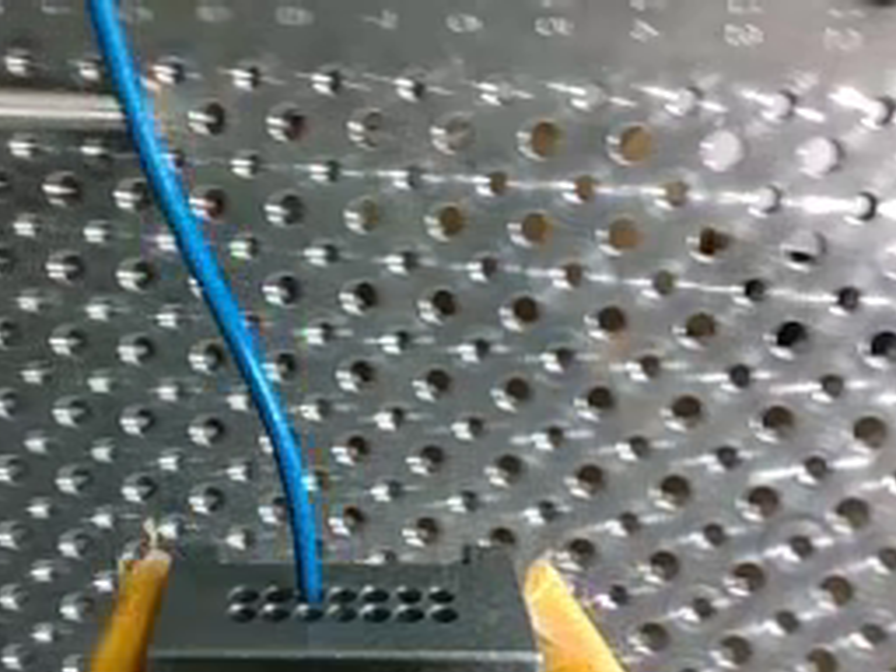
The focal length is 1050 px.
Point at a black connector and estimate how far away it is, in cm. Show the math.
Pixel: (344, 638)
Endpoints: (155, 628), (530, 628)
Apparent span = 530 - 155 = 375 px
Physical span: about 3.9 cm
Depth = focal length * physical span / apparent span = 1050 * 3.9 / 375 = 10.9 cm
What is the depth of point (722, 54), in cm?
22.8
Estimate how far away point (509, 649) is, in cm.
10.6
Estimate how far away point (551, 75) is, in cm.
23.7
